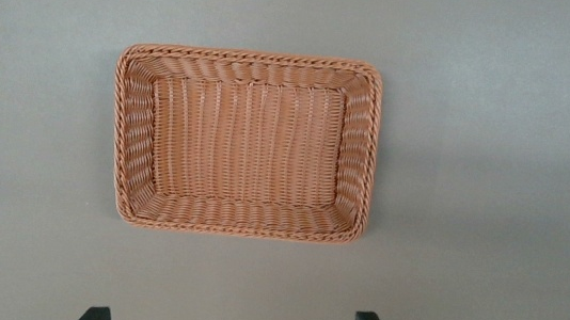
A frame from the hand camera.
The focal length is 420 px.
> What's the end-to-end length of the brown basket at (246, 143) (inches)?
13.5 in
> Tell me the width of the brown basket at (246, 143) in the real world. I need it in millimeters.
242 mm
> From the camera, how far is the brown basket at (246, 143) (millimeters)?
603 mm
